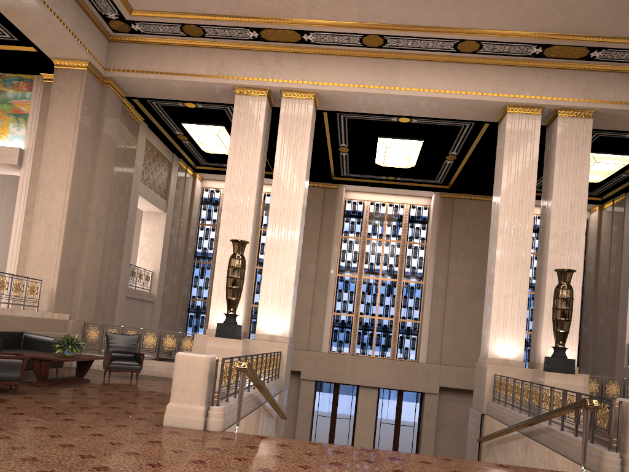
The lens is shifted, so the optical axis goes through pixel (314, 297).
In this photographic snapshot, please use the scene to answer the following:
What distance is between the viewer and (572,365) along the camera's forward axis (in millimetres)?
9357

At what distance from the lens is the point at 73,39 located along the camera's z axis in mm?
10508

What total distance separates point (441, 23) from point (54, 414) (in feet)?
31.0

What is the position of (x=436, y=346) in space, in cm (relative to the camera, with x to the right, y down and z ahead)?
(397, 157, 1762)

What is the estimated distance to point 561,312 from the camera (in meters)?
9.51

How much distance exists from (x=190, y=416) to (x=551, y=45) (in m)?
9.75

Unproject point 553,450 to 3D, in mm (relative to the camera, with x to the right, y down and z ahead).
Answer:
(3076, 1958, 6975)

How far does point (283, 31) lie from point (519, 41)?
15.2 feet

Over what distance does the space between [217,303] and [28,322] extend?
355 centimetres

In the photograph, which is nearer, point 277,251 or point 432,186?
point 277,251

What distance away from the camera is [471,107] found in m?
11.5

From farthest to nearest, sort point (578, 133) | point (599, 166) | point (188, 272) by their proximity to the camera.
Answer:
1. point (188, 272)
2. point (599, 166)
3. point (578, 133)

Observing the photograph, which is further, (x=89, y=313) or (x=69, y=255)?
(x=89, y=313)

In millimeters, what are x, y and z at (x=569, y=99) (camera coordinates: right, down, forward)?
(5187, -4038, 11025)

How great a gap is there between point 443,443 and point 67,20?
15.2 metres

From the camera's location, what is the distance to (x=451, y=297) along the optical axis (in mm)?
17674

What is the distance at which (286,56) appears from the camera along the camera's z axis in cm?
1155

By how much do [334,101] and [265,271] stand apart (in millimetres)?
4090

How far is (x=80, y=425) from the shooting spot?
546cm

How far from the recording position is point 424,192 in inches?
715

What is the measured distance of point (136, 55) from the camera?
1181 cm

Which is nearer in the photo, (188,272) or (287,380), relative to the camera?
(287,380)

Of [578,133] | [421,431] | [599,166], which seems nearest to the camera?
[578,133]
